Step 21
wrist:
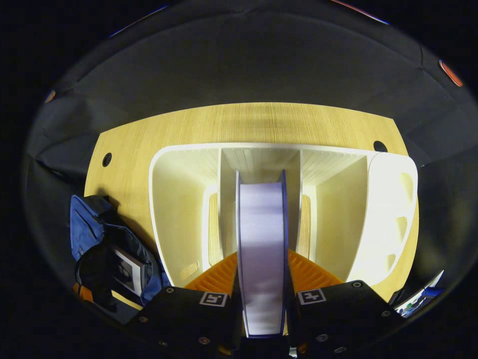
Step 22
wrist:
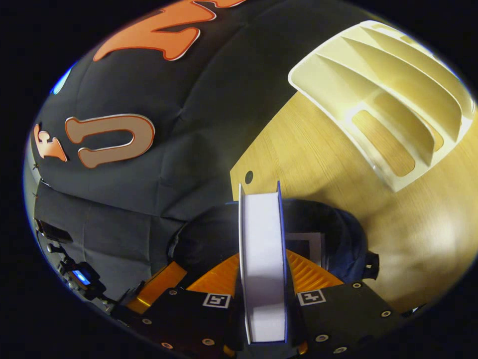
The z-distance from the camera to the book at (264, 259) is 10.9cm.
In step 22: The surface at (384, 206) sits 18.3cm from the camera.
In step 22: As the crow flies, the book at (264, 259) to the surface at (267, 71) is 47.1cm.
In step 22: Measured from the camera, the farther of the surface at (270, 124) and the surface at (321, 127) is the surface at (270, 124).
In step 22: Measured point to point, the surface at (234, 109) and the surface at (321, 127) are 25.8cm apart.
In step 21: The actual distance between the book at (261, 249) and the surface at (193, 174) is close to 17.4cm.
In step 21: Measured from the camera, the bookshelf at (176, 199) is 22.6cm away.
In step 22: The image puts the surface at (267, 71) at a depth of 33.7cm.
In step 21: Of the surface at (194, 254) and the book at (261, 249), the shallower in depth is the book at (261, 249).
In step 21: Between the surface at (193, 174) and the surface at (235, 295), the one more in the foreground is the surface at (235, 295).
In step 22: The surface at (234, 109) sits 44.0cm from the camera.
